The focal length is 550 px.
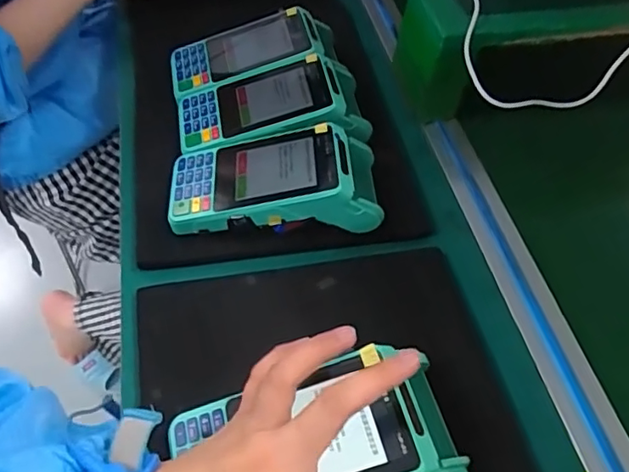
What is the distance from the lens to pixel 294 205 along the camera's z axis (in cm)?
42.1

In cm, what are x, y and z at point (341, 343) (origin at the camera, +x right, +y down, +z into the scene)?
(1.4, 5.5, 29.7)

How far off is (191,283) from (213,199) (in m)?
0.067

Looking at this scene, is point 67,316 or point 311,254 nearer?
point 311,254

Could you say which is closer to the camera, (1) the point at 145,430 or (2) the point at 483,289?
(1) the point at 145,430

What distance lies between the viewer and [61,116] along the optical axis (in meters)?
0.646

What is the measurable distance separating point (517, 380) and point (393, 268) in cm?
11.8

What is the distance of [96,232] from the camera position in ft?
2.339

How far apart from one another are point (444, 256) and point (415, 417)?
167 millimetres

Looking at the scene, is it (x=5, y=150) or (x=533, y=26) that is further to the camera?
(x=5, y=150)

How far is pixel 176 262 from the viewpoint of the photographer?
0.437 meters

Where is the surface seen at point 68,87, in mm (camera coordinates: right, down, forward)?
(-293, -177, 630)

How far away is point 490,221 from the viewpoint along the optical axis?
50.3 centimetres

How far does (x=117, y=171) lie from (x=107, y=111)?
0.077 meters

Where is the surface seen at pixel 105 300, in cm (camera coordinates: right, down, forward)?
(-37.1, 11.2, 97.6)

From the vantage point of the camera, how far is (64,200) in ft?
2.267

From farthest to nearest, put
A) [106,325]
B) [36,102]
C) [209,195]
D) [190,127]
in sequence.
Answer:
[106,325] > [36,102] > [190,127] > [209,195]

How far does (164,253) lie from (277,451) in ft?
0.688

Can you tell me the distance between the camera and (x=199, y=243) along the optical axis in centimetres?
44.4

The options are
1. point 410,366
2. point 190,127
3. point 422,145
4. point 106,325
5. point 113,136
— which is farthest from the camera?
point 106,325

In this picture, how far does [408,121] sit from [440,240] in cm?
14.7

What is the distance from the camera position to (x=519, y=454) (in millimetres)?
415

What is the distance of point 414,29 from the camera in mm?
546
